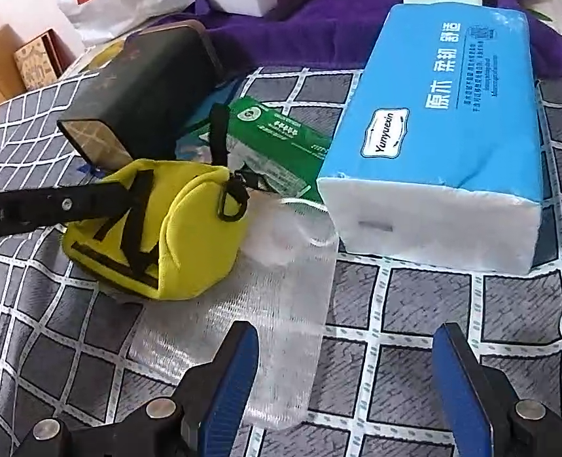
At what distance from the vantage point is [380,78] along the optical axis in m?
0.179

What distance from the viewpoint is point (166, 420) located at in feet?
0.249

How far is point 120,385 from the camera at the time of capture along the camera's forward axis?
19.5 centimetres

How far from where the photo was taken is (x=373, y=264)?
185mm

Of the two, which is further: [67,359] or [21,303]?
[21,303]

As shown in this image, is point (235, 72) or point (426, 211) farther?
point (235, 72)

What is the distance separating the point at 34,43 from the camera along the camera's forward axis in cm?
76.6

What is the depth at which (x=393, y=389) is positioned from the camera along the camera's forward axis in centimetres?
15.2

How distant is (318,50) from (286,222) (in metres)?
0.153

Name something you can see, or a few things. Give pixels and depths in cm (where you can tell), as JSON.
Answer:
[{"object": "blue tissue pack", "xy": [442, 150], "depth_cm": 14.0}, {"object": "clear plastic wrap", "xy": [285, 327]}]

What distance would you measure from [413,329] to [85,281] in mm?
207

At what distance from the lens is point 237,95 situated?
309 mm

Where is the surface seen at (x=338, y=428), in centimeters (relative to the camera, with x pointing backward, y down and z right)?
(-15.1, 8.3, 2.1)

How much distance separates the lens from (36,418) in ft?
0.647

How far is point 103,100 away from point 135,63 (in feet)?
0.139

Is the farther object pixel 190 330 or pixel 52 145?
pixel 52 145

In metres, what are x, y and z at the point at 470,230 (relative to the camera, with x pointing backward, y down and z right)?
(-0.144, 0.001, 0.073)

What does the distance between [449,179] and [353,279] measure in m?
0.070
